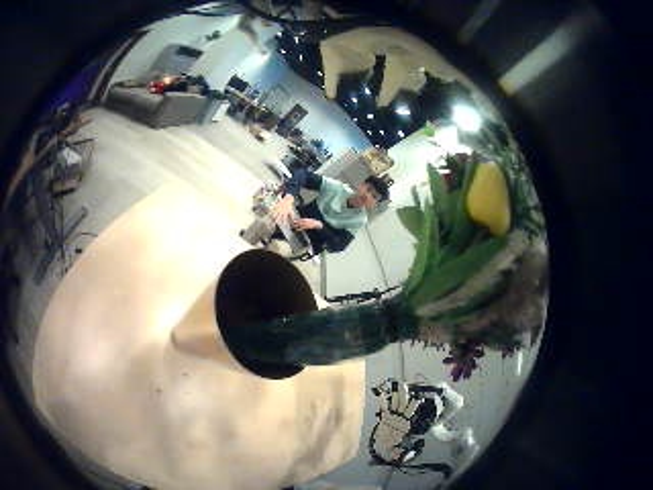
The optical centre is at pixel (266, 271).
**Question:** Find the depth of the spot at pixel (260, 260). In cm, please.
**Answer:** It's about 13.9 cm away.

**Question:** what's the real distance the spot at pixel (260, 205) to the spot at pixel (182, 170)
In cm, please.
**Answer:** They're about 100.9 cm apart.

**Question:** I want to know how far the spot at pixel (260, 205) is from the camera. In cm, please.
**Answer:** Roughly 184.7 cm.

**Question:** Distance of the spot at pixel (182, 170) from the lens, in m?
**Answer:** Its depth is about 1.317 m.

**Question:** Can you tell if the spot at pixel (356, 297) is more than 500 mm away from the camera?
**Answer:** Yes.

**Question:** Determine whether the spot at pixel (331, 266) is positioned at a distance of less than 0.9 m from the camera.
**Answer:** No.

